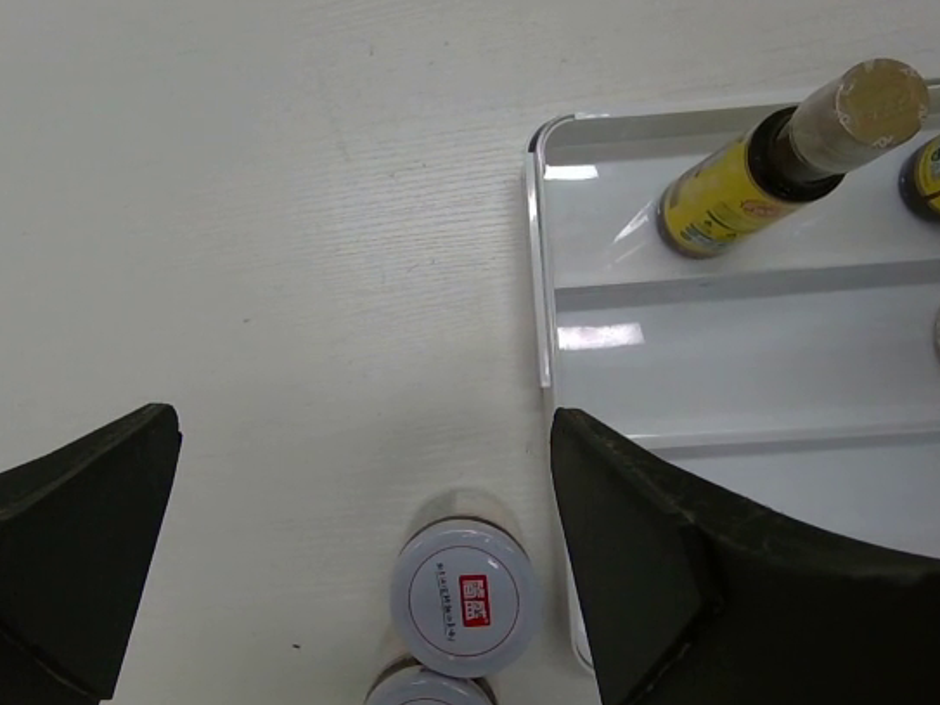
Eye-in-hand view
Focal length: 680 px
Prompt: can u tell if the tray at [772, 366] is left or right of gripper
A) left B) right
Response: B)

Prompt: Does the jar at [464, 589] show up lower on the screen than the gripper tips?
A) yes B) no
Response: A)

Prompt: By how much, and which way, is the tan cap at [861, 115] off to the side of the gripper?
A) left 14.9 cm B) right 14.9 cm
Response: B)

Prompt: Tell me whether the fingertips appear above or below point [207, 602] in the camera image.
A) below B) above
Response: B)

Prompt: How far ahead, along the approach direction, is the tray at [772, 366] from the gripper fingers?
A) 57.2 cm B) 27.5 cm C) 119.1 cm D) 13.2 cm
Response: D)

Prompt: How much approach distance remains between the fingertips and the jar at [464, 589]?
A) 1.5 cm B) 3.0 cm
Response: A)

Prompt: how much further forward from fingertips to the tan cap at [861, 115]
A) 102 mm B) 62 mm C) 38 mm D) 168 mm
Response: A)

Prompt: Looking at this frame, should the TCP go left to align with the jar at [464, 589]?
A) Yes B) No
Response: B)

